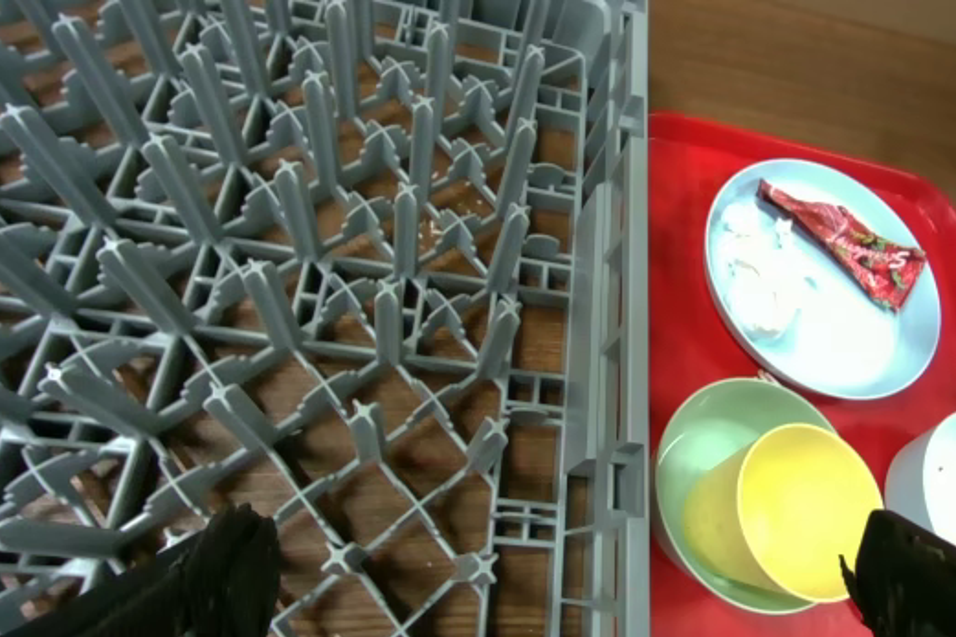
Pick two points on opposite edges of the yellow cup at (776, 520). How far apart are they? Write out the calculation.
True span ≈ 7.9 cm
Edges: (752, 584), (813, 427)
Span in pixels = √((813 − 752)² + (584 − 427)²) = 168 px
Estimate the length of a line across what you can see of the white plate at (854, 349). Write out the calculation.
True span ≈ 18.4 cm
Edges: (724, 185), (916, 377)
Span in pixels = √((916 − 724)² + (377 − 185)²) = 272 px
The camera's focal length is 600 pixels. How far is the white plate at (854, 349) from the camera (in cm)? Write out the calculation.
Depth = focal length × true span / span in pixels = 600 × 18.4 / 272 = 40.6 cm
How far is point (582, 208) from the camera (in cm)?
39.0
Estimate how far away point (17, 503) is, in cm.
25.3
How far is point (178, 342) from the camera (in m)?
0.295
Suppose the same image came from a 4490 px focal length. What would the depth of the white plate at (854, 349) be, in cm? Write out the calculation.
Depth = focal length × true span / span in pixels = 4490 × 18.4 / 272 = 303.7 cm
